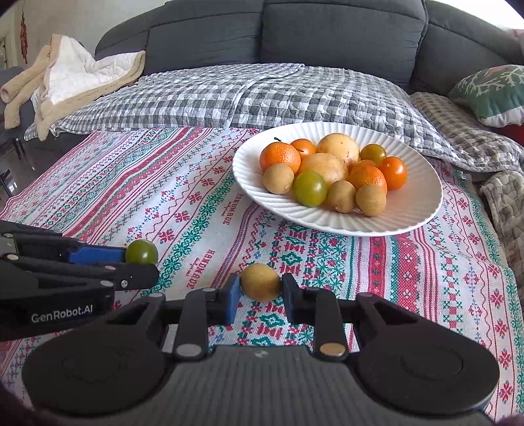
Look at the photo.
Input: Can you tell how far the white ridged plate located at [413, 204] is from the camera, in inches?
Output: 7.3 in or so.
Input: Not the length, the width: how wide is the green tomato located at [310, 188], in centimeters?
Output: That'd be about 2.8 cm.
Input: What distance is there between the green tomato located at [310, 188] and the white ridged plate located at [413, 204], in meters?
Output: About 0.097 m, straight-line.
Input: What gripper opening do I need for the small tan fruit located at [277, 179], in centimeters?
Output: About 2.6 cm, judging by the image.
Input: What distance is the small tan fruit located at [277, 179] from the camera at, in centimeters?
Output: Its depth is about 19.5 cm.
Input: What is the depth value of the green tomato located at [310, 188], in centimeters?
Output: Maybe 19.2 cm.
